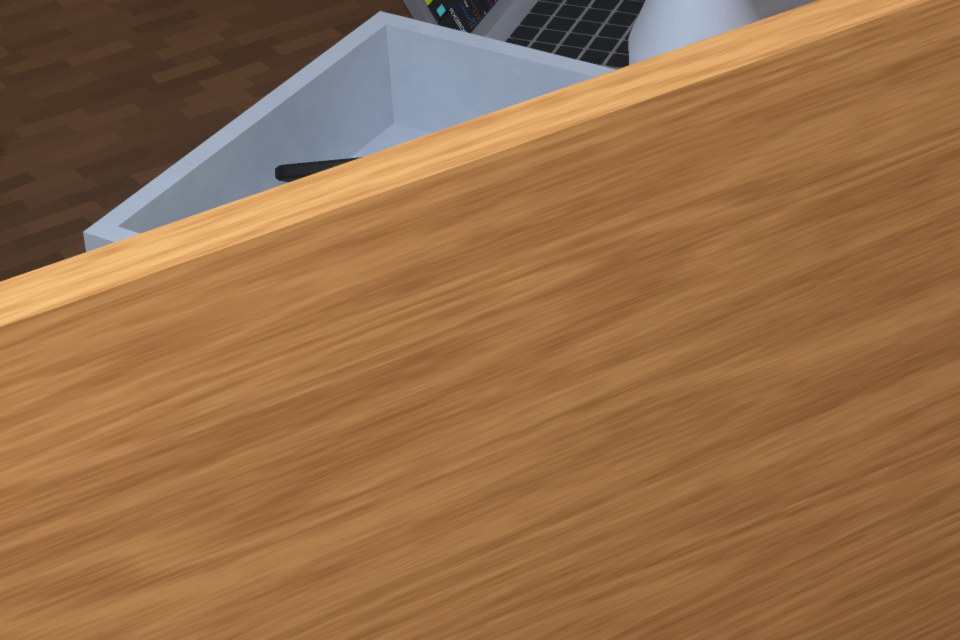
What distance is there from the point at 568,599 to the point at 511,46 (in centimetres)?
81.6

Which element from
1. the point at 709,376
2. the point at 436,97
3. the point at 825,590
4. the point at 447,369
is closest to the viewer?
the point at 447,369

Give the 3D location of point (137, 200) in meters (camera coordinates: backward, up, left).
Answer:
(-1.451, 0.068, 0.196)

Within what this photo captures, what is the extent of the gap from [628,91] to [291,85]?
2.765 ft

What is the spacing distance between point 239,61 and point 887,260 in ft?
3.244

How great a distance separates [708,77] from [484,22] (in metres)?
1.010

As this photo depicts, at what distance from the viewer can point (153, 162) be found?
1636 mm

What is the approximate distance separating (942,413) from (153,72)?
0.972 m

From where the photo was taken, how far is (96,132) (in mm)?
1672

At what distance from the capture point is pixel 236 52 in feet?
5.758

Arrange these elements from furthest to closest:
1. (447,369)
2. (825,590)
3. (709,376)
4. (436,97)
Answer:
(436,97), (825,590), (709,376), (447,369)

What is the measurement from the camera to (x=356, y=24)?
1.781 m

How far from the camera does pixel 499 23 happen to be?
5.725 feet

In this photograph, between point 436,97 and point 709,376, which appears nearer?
point 709,376

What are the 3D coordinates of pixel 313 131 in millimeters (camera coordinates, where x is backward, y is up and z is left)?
(-1577, 117, 104)

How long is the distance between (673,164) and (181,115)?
0.979 m

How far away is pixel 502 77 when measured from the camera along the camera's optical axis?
62.42 inches

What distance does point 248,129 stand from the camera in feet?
4.970

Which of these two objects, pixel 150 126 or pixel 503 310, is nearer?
pixel 503 310

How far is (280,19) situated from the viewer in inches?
70.59

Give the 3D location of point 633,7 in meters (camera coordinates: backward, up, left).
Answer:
(-1.752, 0.216, -0.106)

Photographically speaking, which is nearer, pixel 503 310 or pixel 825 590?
pixel 503 310

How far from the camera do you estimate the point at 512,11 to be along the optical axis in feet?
5.770
